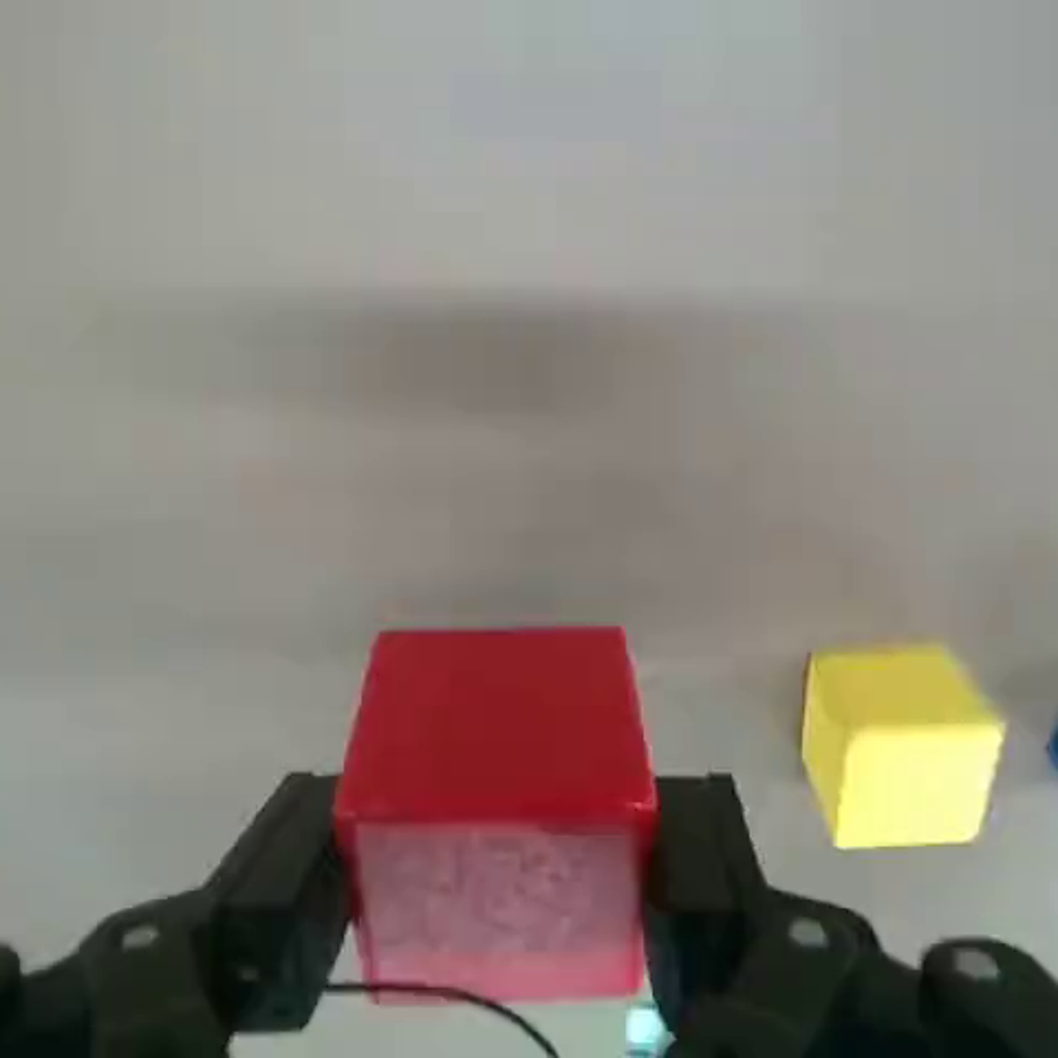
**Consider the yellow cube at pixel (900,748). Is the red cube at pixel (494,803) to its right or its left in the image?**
left

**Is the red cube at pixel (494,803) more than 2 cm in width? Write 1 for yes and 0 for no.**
1

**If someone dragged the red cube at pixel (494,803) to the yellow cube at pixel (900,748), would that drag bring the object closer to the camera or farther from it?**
farther

